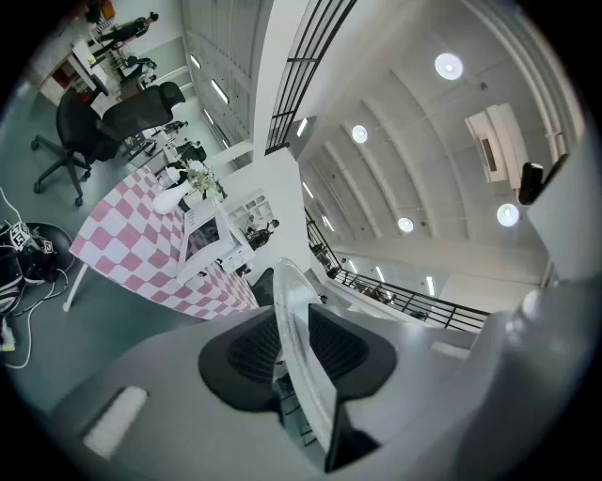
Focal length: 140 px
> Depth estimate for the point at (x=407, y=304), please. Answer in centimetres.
315.6 centimetres.
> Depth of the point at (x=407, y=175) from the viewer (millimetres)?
3867 millimetres.
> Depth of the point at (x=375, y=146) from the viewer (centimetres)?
416.1 centimetres.
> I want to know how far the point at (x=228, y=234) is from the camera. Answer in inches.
18.3 inches.
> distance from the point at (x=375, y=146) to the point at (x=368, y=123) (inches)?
33.2 inches.
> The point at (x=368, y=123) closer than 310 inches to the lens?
Yes.
